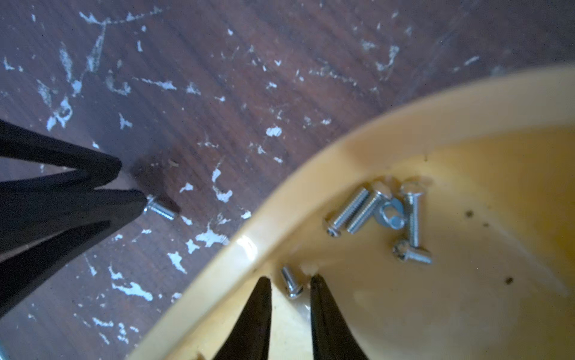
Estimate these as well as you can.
Query: How far away from the viewer does the spot at pixel (455,279) sit? Reply in plain English.
Result: The depth is 0.082 meters.
Query: Could you estimate how far the spot at pixel (312,97) is from the camera? Reply in plain English.
Result: 0.090 meters or so.
Query: Taking 0.06 meters as the threshold, is the spot at pixel (295,277) beyond it from the camera? Return a boolean.
Result: True
Query: What distance is the spot at pixel (365,348) from the camera at? Reply in plain English.
Result: Roughly 0.094 meters from the viewpoint.
Query: Estimate the camera's range to the spot at pixel (460,311). Reply in plain English.
Result: It's 0.082 meters away.
Query: What's the camera depth reading for the spot at pixel (343,99)? Reply in plain English.
Result: Somewhere near 0.087 meters.
